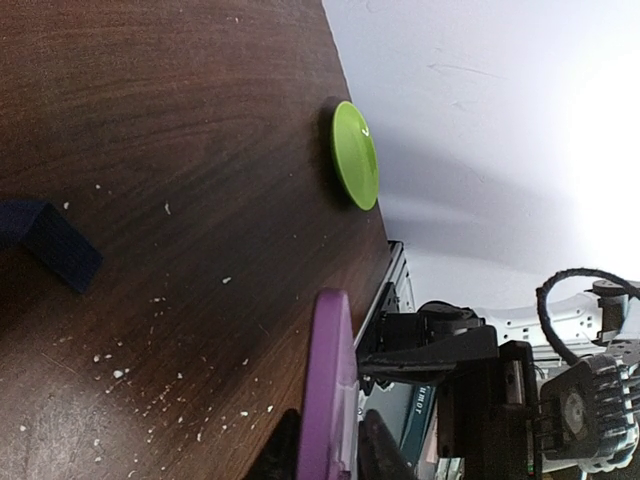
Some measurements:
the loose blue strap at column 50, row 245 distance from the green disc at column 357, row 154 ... 0.402 metres
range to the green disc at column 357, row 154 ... 0.459 metres
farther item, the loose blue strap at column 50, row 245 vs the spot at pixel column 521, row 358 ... The spot at pixel column 521, row 358
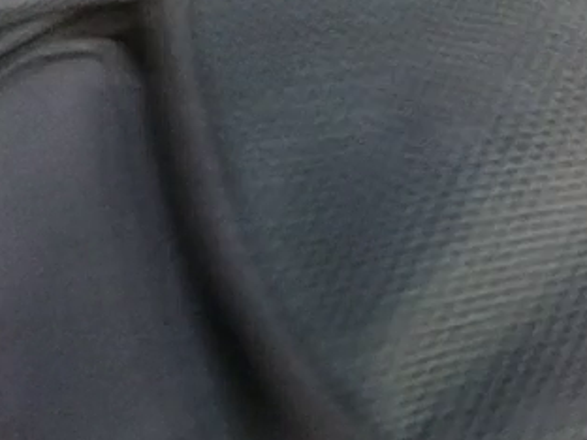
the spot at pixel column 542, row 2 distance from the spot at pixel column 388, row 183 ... 0.044 metres
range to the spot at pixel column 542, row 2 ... 0.101 metres
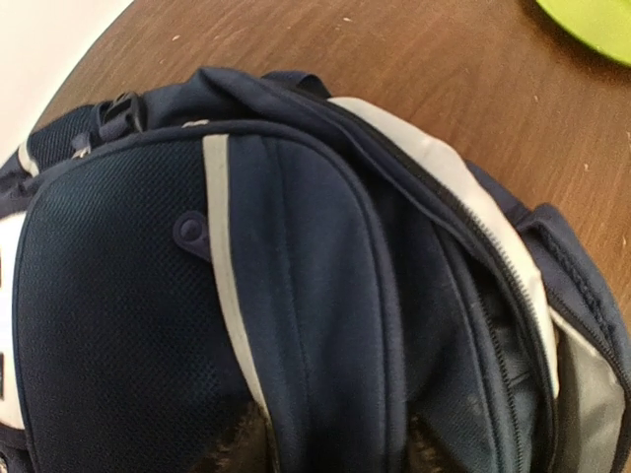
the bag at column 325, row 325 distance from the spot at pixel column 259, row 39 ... 0.256 metres
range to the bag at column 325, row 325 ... 0.093 metres
